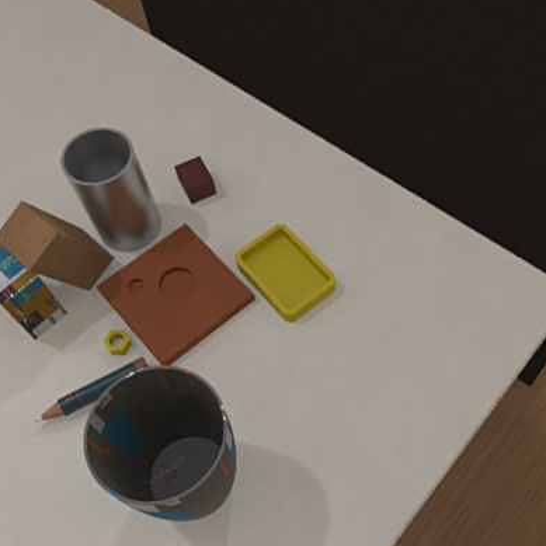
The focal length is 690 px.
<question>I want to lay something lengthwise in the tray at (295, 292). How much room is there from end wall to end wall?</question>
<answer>7.1 cm.</answer>
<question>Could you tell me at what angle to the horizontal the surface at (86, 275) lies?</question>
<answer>90 degrees.</answer>
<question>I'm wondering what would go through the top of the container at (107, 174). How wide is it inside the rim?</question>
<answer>5.4 cm.</answer>
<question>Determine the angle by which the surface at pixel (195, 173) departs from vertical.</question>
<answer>90 degrees.</answer>
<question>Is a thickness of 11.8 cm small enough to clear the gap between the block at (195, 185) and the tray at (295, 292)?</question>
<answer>No.</answer>
